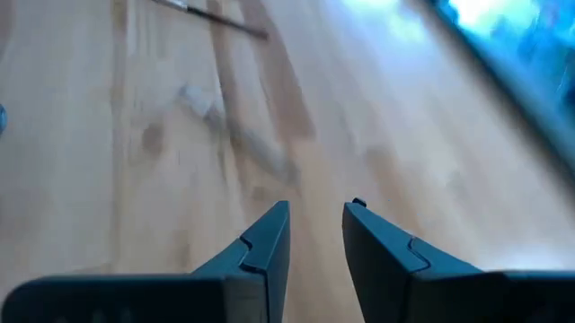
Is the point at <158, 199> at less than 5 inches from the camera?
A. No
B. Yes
A. No
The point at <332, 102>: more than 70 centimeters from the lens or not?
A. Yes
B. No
B. No
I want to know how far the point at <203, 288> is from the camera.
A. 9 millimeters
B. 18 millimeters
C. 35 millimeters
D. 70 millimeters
C. 35 millimeters
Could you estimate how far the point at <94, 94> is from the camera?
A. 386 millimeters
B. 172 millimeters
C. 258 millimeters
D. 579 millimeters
C. 258 millimeters
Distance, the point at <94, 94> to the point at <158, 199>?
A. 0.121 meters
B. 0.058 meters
A. 0.121 meters
